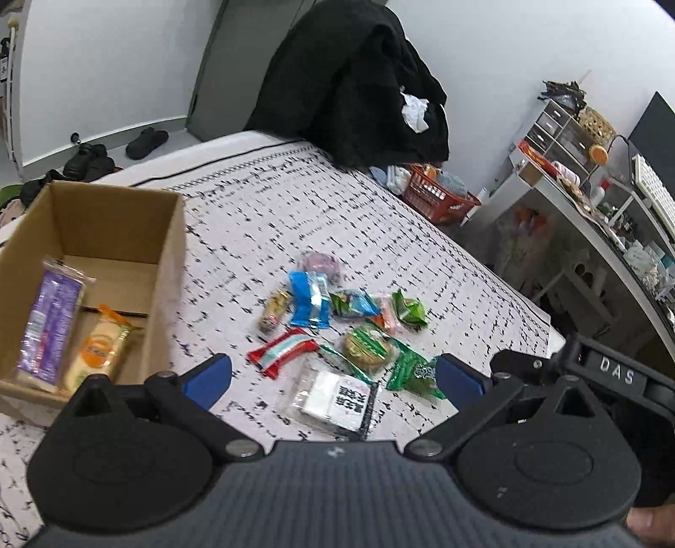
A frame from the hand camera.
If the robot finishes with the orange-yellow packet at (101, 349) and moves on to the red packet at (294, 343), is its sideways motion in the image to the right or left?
right

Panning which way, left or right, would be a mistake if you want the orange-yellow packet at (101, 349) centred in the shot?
right

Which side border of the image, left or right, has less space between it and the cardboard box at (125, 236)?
left

